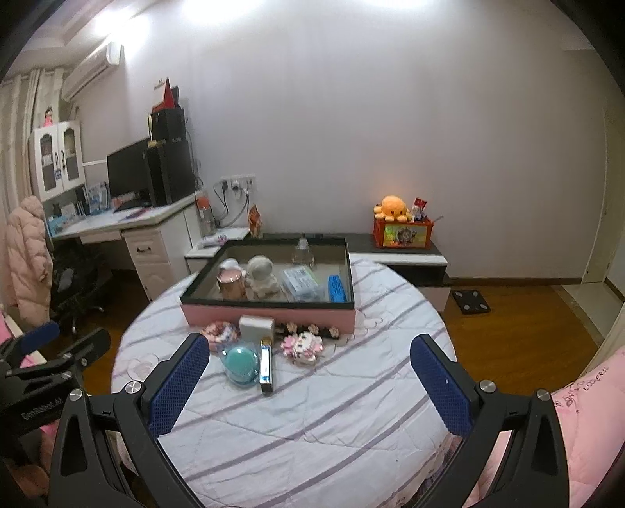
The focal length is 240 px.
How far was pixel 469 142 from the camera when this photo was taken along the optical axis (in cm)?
112.1

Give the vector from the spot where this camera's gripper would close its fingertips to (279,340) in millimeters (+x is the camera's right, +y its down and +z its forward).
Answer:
(-43, 73, 221)

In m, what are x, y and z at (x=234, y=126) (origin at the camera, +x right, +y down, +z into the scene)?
(-0.450, -0.871, 1.247)

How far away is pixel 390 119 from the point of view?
1152 millimetres

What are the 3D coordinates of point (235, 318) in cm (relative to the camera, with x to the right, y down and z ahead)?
(-11.2, 7.8, 35.7)

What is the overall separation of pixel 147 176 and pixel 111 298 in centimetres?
128.5

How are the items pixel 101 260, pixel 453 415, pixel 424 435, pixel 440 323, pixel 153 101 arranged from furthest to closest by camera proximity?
pixel 101 260
pixel 153 101
pixel 440 323
pixel 424 435
pixel 453 415

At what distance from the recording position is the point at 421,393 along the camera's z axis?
9.67 inches

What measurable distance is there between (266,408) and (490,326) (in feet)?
5.158

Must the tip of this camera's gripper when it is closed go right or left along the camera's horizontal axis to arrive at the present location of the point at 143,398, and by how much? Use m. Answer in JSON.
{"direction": "left", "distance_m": 0.055}

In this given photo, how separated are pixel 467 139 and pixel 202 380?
5.656ft

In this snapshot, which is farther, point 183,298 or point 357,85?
point 357,85

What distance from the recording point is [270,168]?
1.371 meters

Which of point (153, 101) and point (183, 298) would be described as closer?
point (183, 298)

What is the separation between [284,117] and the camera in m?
1.209

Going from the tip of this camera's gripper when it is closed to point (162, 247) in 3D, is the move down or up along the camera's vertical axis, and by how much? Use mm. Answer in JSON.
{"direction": "up", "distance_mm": 141}

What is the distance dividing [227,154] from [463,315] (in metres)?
1.837

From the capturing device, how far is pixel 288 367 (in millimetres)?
304

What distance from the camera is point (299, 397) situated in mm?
262

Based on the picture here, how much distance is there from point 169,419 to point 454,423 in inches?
3.97

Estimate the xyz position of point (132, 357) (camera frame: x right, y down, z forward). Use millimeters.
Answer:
(-289, 147, 298)

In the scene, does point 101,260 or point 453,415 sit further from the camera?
point 101,260

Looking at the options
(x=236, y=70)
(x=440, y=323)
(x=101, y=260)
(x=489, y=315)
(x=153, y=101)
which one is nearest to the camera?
(x=440, y=323)

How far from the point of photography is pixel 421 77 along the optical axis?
98.0 centimetres

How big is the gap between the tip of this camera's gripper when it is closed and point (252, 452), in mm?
182

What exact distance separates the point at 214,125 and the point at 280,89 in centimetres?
47.0

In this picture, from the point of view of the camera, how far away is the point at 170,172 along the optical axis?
3.731 ft
